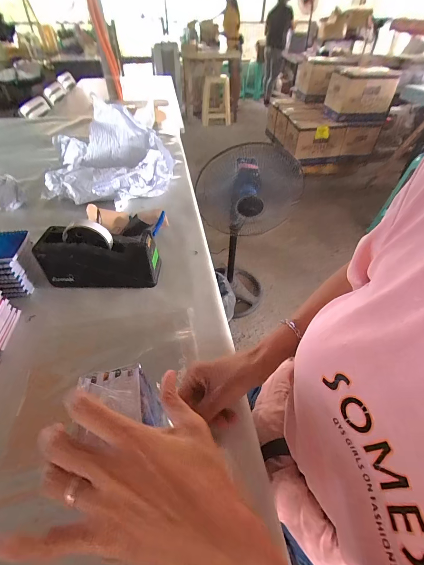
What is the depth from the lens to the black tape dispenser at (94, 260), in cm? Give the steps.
Edges: (34, 257), (160, 257)
Physical size parallel to the image plane ≈ 23.7 cm
Apparent size = 160 - 34 = 126 px
Focal length ≈ 270 px
Depth = focal length · physical size / apparent size = 270 · 23.7 / 126 = 50.8 cm
